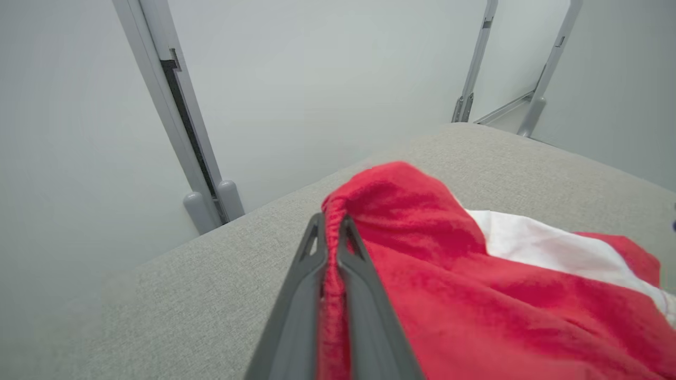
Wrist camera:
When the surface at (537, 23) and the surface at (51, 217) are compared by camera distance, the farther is the surface at (537, 23).
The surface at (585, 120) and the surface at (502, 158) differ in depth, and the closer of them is the surface at (502, 158).
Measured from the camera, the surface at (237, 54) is 46.8 cm away.
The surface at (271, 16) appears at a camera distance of 47.1 cm.
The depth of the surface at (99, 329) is 20.2 cm.
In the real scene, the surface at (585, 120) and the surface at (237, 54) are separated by 122.2 cm, point to point.
